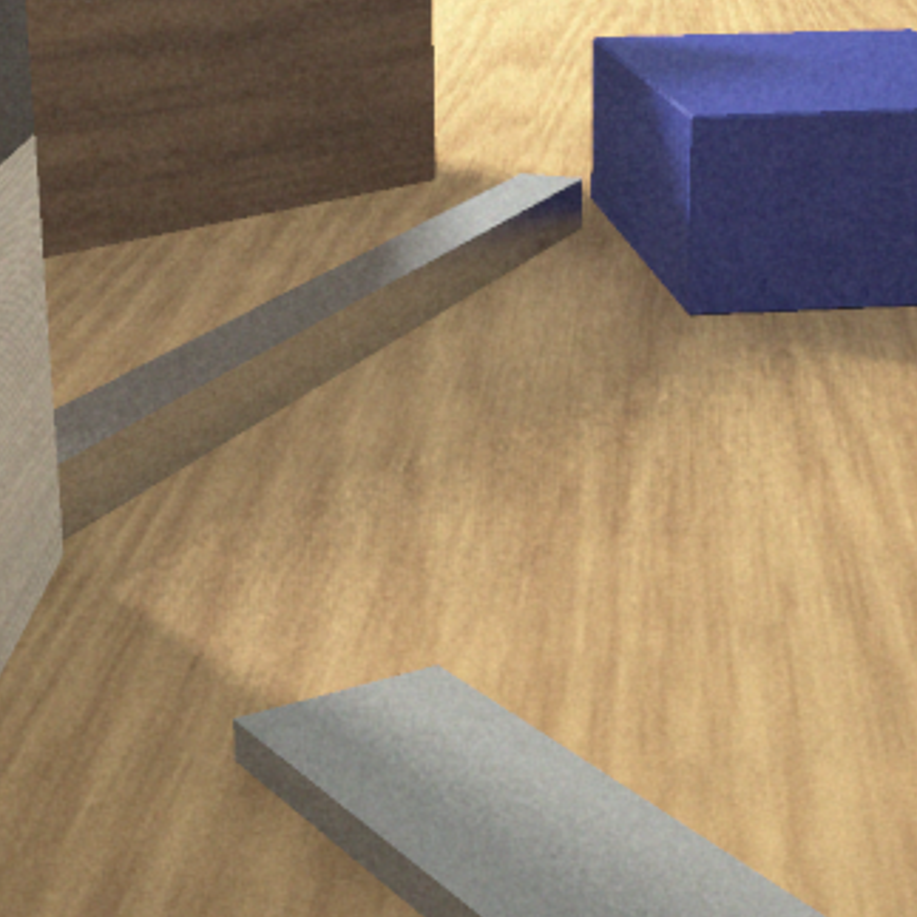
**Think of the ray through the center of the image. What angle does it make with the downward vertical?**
71 degrees

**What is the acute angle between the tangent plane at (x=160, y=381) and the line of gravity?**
90 degrees

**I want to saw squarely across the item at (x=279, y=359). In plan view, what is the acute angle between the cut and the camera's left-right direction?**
23 degrees

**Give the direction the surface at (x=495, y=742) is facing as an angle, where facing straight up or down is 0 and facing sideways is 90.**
0 degrees

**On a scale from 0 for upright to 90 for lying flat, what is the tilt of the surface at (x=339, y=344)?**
0 degrees

